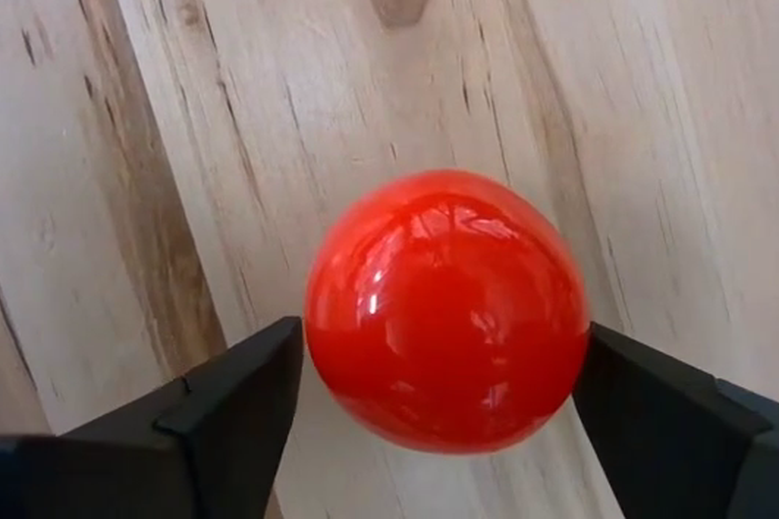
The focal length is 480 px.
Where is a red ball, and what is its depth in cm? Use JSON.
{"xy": [443, 310], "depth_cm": 7.8}
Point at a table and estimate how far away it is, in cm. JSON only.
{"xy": [59, 211], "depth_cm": 10.7}
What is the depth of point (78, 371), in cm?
10.9
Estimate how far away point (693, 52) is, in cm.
12.4
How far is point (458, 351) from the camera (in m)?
0.079
